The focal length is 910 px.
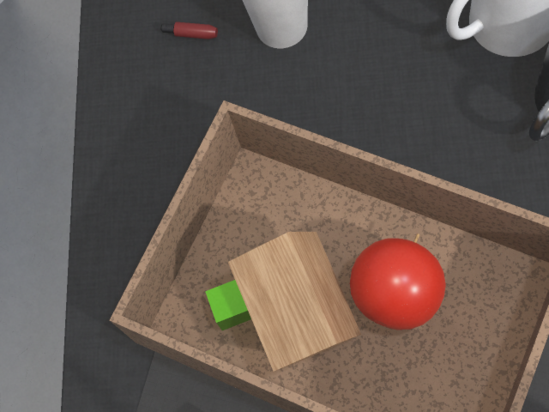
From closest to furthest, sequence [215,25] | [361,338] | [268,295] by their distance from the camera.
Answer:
[268,295]
[361,338]
[215,25]

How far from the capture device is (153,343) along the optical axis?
69.7 cm

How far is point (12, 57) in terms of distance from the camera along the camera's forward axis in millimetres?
1621

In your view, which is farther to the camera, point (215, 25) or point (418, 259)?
point (215, 25)

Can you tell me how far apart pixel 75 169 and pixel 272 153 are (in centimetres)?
18.3

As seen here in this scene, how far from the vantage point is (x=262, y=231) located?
77.3cm

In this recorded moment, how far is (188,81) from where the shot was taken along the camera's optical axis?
841 mm

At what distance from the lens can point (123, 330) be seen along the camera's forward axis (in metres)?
0.708

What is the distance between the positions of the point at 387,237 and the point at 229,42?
24.4cm

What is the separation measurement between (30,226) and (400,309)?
3.156 ft

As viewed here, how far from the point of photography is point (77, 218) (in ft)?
2.635

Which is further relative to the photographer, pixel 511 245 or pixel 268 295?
pixel 511 245

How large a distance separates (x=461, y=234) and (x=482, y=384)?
0.406ft

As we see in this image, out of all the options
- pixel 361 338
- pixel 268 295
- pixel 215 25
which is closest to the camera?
pixel 268 295

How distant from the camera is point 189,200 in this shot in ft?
2.397

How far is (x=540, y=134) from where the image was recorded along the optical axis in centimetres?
73.1

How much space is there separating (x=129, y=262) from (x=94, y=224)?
4.9 cm

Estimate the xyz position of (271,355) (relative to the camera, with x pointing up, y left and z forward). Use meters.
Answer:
(-0.110, 0.002, 0.666)

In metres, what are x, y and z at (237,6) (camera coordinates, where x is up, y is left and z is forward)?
(0.190, 0.036, 0.864)

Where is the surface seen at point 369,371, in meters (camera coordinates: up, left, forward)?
(-0.131, -0.075, 0.719)

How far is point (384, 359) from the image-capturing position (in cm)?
72.1

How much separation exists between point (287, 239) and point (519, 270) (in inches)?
8.00
